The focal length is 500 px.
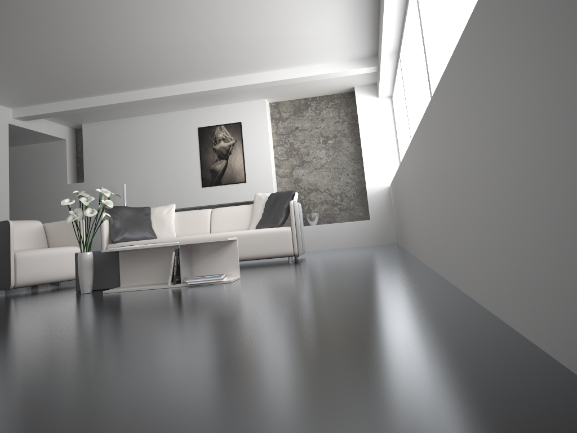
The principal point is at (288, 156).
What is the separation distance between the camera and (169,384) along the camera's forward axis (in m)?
1.13

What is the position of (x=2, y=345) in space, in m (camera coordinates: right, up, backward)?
(-1.07, -0.70, -1.85)

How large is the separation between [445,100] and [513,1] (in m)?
0.93

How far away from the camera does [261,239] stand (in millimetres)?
5395

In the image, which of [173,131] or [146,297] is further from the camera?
[173,131]

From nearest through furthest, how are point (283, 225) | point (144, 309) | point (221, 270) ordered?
point (144, 309) → point (221, 270) → point (283, 225)

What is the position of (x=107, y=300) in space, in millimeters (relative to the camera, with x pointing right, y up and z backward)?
(-1149, -908, -3147)

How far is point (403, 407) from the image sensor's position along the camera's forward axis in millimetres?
851

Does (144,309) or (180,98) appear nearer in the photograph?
(144,309)

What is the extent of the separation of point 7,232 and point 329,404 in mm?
4372

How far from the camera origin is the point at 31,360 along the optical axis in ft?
5.02

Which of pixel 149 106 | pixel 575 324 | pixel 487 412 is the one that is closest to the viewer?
pixel 487 412

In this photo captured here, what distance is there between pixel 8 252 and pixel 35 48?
221cm

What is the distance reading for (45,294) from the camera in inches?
161

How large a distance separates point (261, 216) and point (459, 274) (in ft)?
13.0

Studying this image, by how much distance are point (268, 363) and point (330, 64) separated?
573 centimetres

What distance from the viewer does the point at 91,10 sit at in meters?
4.57

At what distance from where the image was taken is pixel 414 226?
4067mm

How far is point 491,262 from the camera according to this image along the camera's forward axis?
1.51m

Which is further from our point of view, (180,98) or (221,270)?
(180,98)

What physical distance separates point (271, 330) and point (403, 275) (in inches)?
58.8

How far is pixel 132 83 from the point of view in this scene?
6.71 m

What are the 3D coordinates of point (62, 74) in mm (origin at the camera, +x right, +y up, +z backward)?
(-2791, 1021, -6122)
